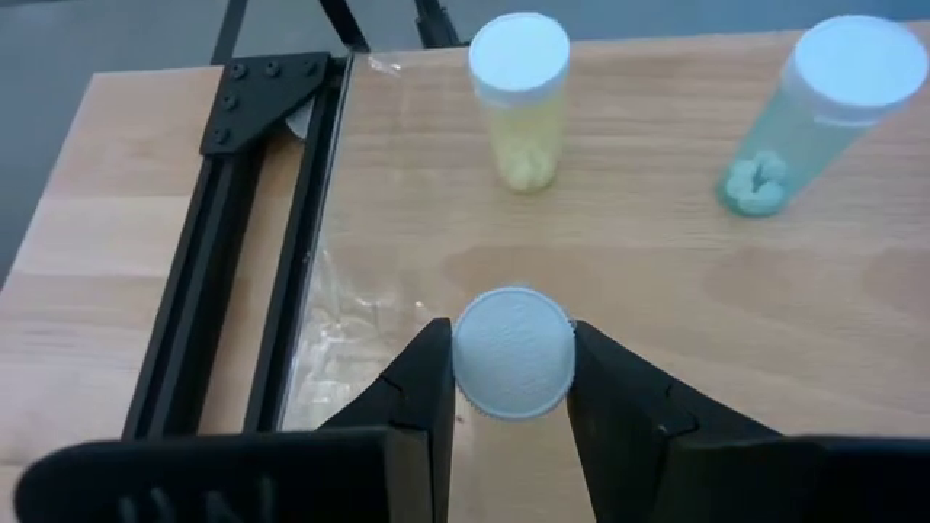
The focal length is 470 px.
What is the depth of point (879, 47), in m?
0.107
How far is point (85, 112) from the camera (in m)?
0.290
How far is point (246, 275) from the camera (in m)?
0.231
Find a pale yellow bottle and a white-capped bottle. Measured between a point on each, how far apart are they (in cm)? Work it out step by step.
Pale yellow bottle: at (518, 51), depth ≈ 12.4 cm
White-capped bottle: at (853, 71), depth ≈ 10.6 cm
Gap across the image ≈ 7.6 cm
Depth gap = 12.4 - 10.6 = 1.8 cm
Total distance = √(gap across the image² + depth gap²) = √(7.6² + 1.8²) = 7.8 cm
